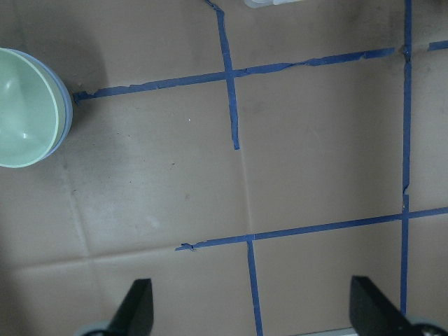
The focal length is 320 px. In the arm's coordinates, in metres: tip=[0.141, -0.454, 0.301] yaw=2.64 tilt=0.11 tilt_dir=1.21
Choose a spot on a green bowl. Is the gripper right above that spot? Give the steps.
Green bowl: pixel (24, 115)
Going straight down, the gripper lands at: (231, 165)
Error right in the picture ≈ -0.271 m
Error up in the picture ≈ 0.076 m
Picture right, in the arm's axes = (cos(yaw), sin(yaw)) = (cos(2.64), sin(2.64)) = (-0.877, 0.481)
Picture up, in the arm's axes = (-sin(yaw), cos(yaw)) = (-0.481, -0.877)
Move = error right × picture right + error up × picture up = -0.271 × (-0.877, 0.481) + 0.076 × (-0.481, -0.877) = (0.201, -0.197) m
New position = tip + move = (0.141, -0.454) + (0.201, -0.197) = (0.342, -0.651) m
Length of the move = √(0.201² + (-0.197)²) = 0.281 m
Lined up (within 0.02 m)? 0.281 ≥ 0.02, so no
